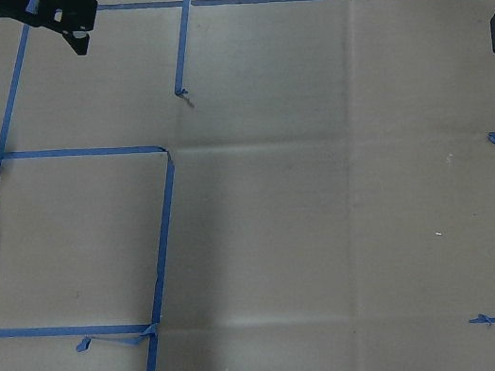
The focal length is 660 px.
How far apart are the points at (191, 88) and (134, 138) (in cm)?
10.5
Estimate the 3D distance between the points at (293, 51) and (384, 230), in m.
0.29
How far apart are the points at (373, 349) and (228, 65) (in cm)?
44.3
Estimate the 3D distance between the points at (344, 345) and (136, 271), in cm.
27.7
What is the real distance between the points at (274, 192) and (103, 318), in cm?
25.9
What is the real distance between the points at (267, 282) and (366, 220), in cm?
14.6
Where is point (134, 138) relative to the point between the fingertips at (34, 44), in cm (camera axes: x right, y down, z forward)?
-0.1, 7.9, 30.2
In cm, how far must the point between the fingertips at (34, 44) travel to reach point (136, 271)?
33.6
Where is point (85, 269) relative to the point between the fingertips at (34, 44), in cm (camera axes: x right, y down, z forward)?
-4.0, 24.6, 22.8
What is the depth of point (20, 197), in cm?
87.5
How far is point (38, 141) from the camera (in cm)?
90.8
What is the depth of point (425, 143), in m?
0.88
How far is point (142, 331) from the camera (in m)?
0.80
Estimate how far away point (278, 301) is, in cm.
79.9
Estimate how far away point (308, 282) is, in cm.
80.6
